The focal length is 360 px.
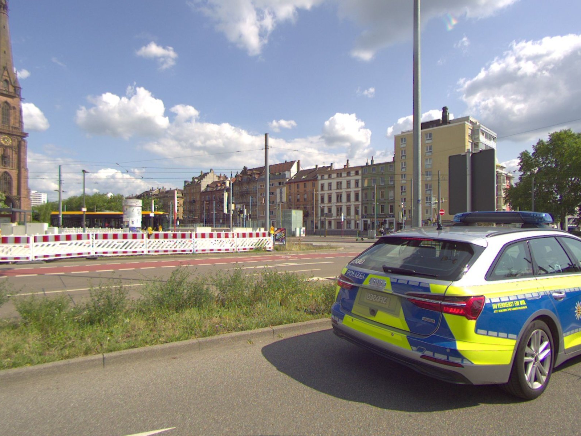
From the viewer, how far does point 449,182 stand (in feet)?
33.5

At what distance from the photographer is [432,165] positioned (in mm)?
80355

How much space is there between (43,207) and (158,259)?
2642 inches

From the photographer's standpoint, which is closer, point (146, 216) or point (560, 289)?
point (560, 289)

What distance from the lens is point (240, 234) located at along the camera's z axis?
59.3ft

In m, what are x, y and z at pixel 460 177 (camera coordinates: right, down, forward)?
(4.55, -1.04, 9.89)

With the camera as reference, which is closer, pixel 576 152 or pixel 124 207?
pixel 124 207

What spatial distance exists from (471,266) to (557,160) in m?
82.3

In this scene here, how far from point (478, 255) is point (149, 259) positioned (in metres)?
13.0

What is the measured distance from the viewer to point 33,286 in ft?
26.2

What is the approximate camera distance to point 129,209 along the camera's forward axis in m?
20.5

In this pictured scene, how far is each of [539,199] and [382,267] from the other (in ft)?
284

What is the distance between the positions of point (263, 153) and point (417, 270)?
20199 millimetres

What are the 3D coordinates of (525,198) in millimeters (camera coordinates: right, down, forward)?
(48883, -3885, 77498)

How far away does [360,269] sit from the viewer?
3630mm

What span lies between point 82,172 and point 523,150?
276 feet

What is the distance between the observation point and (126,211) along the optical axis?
20.4 m

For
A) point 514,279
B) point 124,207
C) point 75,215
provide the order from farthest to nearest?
point 75,215, point 124,207, point 514,279

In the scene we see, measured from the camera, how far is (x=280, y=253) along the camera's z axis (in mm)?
17081

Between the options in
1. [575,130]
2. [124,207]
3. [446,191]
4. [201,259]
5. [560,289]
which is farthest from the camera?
[575,130]

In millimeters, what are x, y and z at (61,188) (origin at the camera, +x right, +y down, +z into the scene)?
(-22635, -2797, 34158)

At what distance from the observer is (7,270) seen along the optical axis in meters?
10.3

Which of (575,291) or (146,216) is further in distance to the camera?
(146,216)
